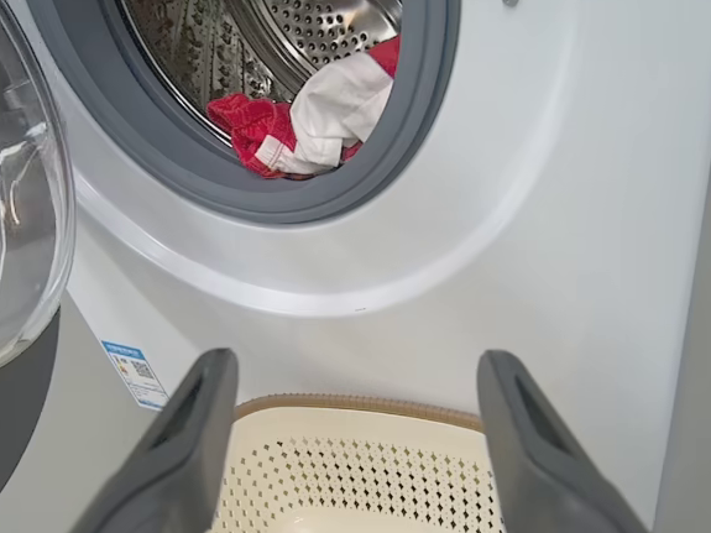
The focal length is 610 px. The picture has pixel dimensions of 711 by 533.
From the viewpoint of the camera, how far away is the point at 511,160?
0.367 metres

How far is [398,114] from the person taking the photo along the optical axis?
14.98 inches

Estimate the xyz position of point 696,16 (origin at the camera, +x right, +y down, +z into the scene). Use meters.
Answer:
(0.149, -0.109, 0.275)

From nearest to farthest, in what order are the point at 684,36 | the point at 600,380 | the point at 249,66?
the point at 684,36, the point at 600,380, the point at 249,66

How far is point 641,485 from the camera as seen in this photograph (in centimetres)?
44.7

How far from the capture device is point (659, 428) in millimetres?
411

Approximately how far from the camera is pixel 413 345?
0.466 metres

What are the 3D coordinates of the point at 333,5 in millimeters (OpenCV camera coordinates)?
(-26, -291, 697)

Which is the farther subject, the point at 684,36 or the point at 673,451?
the point at 673,451

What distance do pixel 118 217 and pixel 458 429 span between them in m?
0.356

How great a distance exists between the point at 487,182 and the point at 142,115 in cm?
30.2

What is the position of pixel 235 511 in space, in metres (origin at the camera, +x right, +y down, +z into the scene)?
(-0.111, 0.225, 0.537)

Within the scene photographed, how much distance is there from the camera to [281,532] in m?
0.571

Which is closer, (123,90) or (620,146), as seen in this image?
(620,146)

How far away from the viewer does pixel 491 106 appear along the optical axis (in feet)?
1.169

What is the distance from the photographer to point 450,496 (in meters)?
0.520

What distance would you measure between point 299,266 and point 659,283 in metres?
0.263

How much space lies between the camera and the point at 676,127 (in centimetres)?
30.3

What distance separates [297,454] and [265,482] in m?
0.043

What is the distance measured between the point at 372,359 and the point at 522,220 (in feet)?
0.610

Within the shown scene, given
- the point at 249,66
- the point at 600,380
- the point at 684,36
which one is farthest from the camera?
the point at 249,66

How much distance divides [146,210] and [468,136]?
30.4cm

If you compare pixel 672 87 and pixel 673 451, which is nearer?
pixel 672 87
